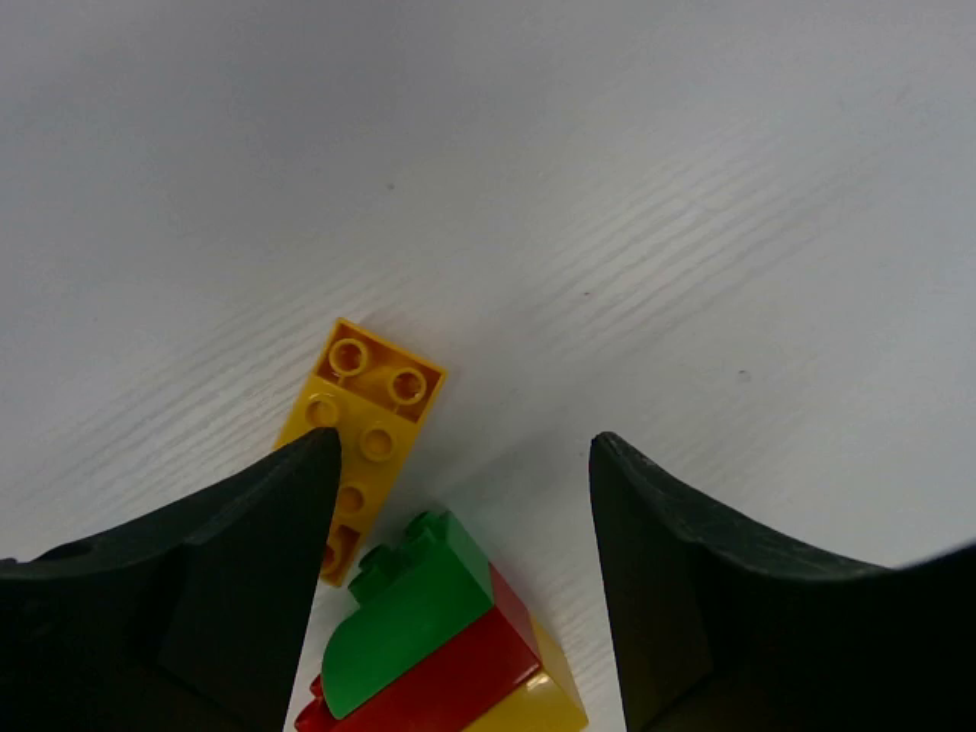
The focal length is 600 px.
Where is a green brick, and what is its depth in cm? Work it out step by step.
Location: (421, 590)
Edge pixels: (359, 569), (424, 656)
Size in the image = sqrt((424 - 359)^2 + (656 - 569)^2) = 109 px
True size: about 2.5 cm
Depth = focal length * true size / size in the image = 600 * 2.5 / 109 = 13.8 cm
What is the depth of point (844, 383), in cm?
17.4
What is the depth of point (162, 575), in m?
0.07
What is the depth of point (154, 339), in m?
0.16
